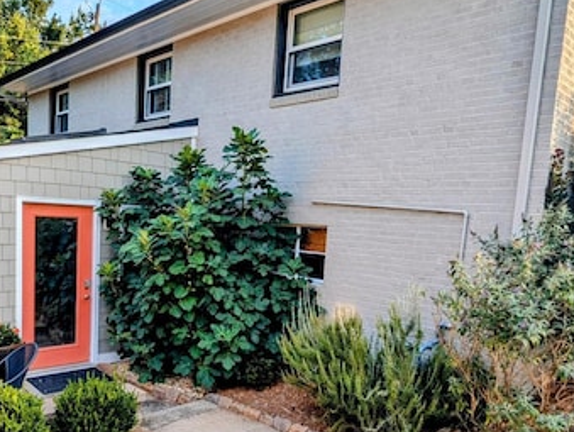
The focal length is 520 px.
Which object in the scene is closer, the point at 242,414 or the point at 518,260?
the point at 518,260

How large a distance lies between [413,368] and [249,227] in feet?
9.29

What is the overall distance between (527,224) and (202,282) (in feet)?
12.1

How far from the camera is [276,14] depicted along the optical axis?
26.3ft

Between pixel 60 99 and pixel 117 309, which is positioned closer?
pixel 117 309

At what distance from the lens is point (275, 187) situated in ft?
25.0

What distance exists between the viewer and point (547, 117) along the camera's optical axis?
5691mm

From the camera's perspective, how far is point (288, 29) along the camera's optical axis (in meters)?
8.00

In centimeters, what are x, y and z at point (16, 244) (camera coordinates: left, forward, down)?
(357, 658, 38)

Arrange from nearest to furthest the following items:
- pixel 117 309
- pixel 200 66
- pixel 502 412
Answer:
1. pixel 502 412
2. pixel 117 309
3. pixel 200 66

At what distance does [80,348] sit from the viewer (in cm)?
730

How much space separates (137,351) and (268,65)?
4589mm

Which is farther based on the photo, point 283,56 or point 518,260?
point 283,56

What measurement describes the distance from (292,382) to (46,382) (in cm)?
333

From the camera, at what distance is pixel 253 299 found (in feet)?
22.3

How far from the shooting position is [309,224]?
7.57 m

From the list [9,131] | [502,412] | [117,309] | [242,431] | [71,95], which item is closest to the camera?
[502,412]

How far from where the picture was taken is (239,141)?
23.1 ft

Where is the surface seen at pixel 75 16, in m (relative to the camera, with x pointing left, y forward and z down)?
(11.96, 29.78, -11.05)

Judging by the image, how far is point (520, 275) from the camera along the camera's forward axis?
462 centimetres

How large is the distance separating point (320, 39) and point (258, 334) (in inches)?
165

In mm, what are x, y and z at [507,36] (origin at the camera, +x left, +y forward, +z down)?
(-2273, 5972, -1839)

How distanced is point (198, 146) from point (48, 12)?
25688mm
